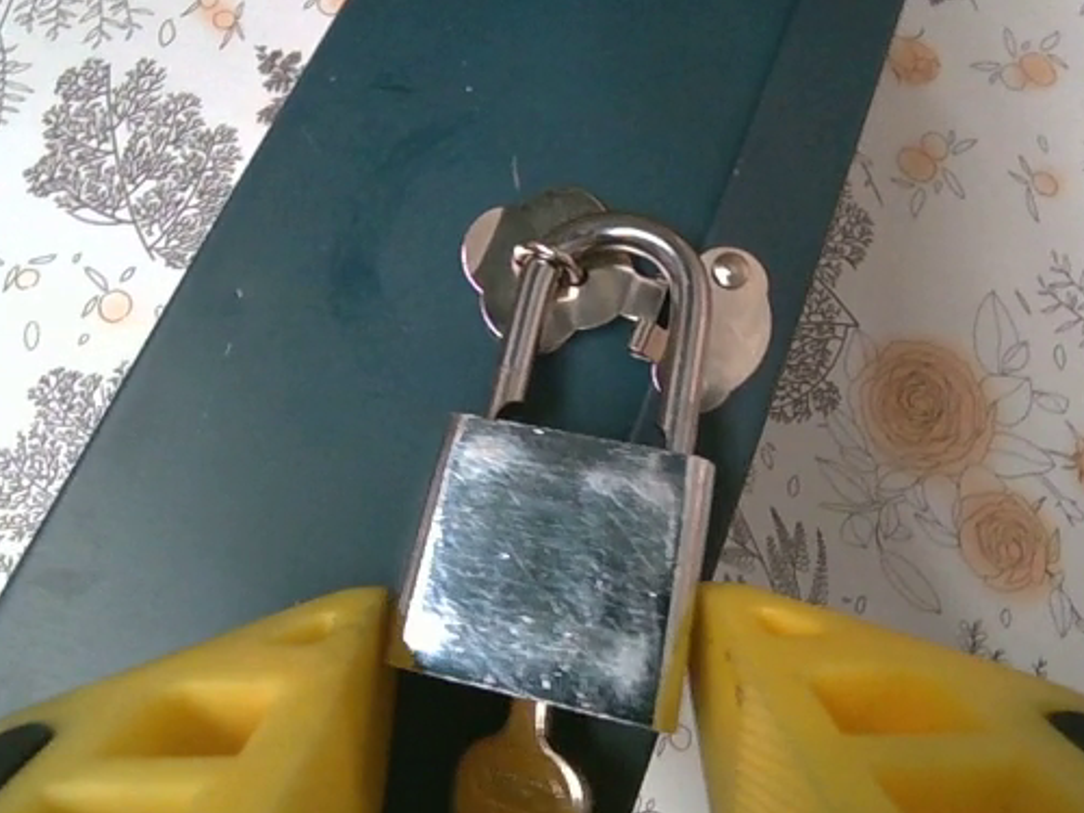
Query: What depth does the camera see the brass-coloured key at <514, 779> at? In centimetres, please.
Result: 8.9 centimetres
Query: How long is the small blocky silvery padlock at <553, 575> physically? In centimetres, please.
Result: 5.9 centimetres
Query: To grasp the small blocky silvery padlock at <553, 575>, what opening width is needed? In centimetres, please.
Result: 2.9 centimetres
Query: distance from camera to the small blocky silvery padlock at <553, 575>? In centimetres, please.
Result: 8.7 centimetres
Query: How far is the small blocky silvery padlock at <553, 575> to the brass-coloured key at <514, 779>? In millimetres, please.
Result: 23 millimetres
